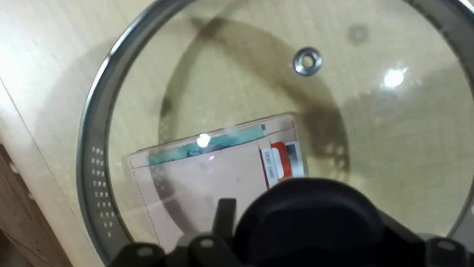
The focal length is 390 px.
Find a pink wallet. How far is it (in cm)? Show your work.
Pixel: (219, 176)
Opposite edges: (142, 205), (298, 139)
Size in the image = sqrt((298 - 142)**2 + (205 - 139)**2) = 169 px
Actual size ~ 11.3 cm
Distance from the camera = focal length * actual size / size in the image = 390 * 11.3 / 169 = 26.1 cm
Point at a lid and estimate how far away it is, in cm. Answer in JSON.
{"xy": [371, 136], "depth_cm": 26.6}
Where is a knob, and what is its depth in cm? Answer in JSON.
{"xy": [308, 221], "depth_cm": 13.4}
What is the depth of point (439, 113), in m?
0.264
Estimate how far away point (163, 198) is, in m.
0.265
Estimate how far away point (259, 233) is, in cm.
13.4
